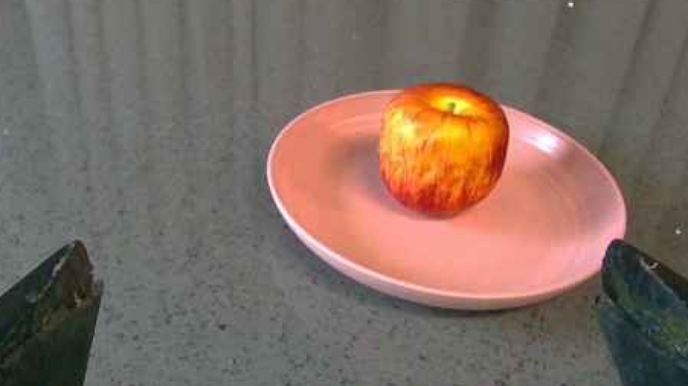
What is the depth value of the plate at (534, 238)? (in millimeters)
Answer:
327
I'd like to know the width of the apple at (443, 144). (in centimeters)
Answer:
6.7
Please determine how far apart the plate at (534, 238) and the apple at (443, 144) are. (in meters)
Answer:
0.078
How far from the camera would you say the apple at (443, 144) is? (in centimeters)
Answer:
30.7
